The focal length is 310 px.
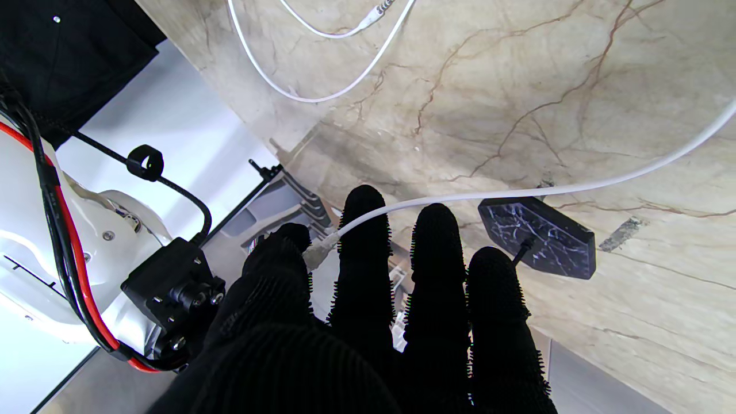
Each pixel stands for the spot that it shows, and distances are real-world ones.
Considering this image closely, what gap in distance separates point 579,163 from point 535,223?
0.207 feet

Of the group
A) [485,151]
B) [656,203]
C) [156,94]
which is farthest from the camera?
[156,94]

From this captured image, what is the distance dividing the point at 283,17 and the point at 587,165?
26.7 centimetres

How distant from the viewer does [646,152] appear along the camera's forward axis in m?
0.147

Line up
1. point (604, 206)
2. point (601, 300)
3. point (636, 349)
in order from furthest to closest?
point (636, 349) → point (601, 300) → point (604, 206)

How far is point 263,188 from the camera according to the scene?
3.276 ft

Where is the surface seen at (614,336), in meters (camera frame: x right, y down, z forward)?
(0.257, 0.119, 0.313)

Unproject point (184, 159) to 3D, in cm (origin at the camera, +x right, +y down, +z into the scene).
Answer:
(-79.8, -26.6, 143.0)

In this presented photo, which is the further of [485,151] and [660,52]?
[485,151]

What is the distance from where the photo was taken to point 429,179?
1.082 ft

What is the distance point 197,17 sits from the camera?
0.435 meters

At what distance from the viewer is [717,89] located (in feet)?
0.363

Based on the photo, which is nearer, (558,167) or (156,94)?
(558,167)

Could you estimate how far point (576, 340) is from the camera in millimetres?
394

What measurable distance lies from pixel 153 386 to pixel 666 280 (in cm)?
101.6

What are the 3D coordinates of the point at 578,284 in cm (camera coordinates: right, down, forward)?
(19.9, 6.0, 28.3)

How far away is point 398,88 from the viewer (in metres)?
0.245

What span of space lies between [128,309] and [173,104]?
1372 millimetres

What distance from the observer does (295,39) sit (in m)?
0.296

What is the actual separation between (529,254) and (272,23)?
0.319 metres

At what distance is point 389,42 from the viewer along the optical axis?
21.1cm

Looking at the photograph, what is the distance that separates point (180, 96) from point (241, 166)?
1.385 ft

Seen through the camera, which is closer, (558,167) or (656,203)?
(656,203)
